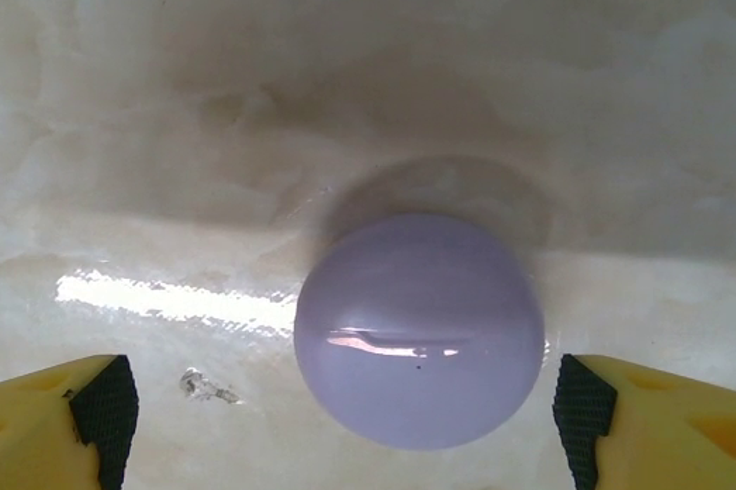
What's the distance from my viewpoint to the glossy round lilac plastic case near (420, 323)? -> Approximately 10.2 cm
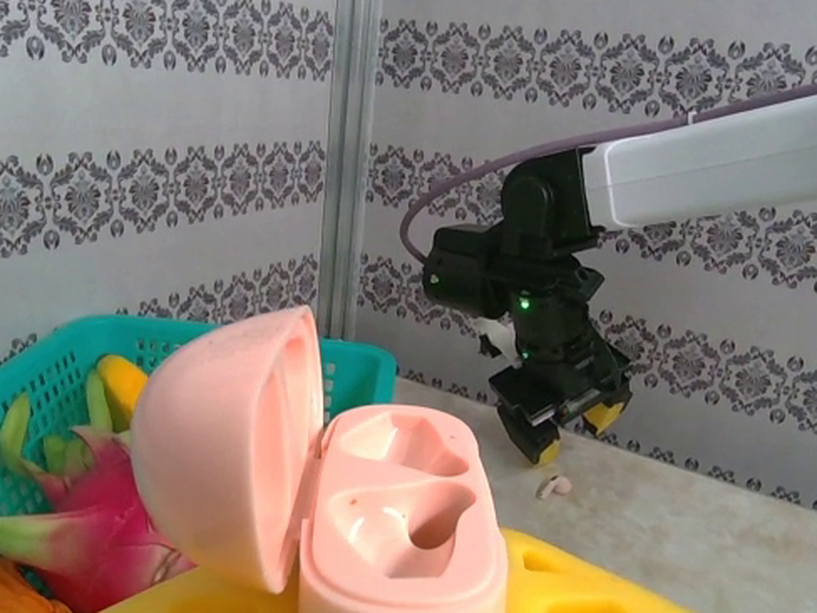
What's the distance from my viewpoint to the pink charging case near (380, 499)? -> Approximately 7.5 cm
